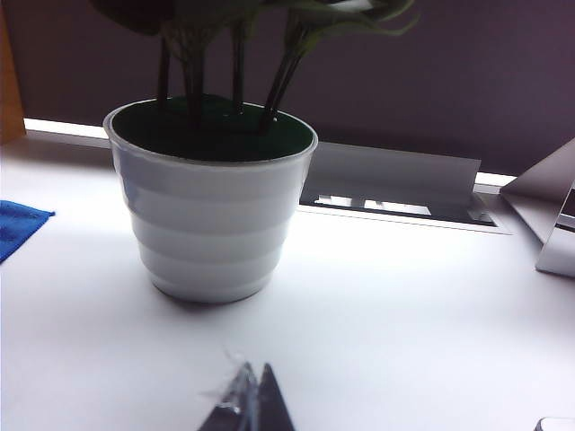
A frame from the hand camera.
Question: Relative to the hand, does the blue cloth at column 21, row 220 fall on the left or right?
A: right
B: left
Answer: B: left

Question: Measure how far the white plant pot at column 210, row 220 is from the gripper's fingertips.
A: 7.9 inches
B: 72.3 inches
C: 16.6 inches
D: 34.6 inches
Answer: A: 7.9 inches

Question: Would the blue cloth at column 21, row 220 remain out ahead of the end effector after it moves 20 inches forward?
A: No
B: Yes
Answer: A: No

